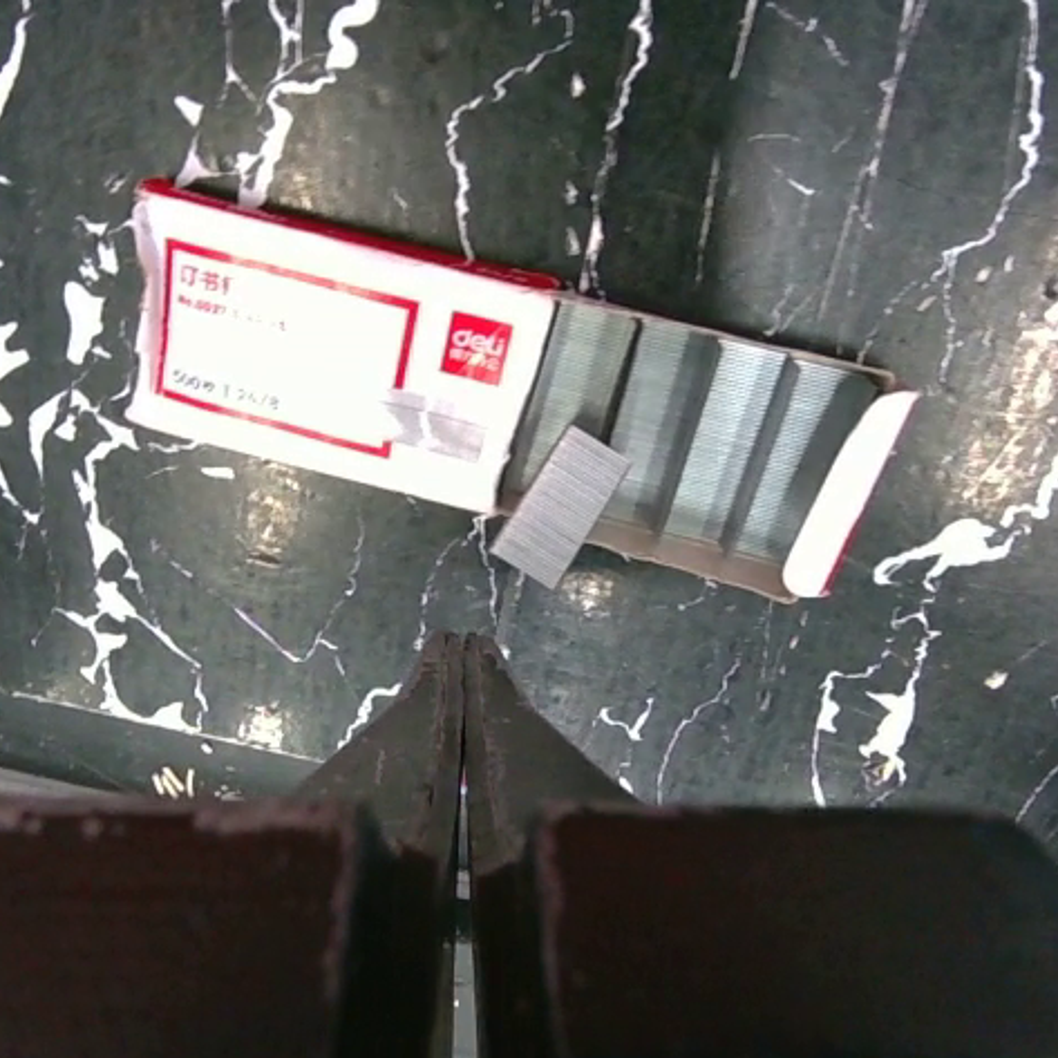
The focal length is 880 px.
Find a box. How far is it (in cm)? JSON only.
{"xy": [316, 345], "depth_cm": 14.2}
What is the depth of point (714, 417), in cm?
14.6
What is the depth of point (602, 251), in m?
0.14
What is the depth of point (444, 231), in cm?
14.3
